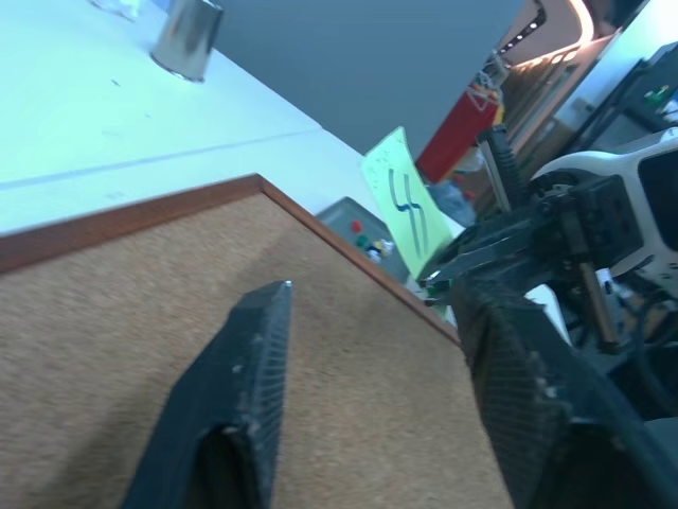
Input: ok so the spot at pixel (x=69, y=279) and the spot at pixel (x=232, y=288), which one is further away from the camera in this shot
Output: The spot at pixel (x=232, y=288)
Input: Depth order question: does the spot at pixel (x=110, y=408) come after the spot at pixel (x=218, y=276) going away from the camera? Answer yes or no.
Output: No
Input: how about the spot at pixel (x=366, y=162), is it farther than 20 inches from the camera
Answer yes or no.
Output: No
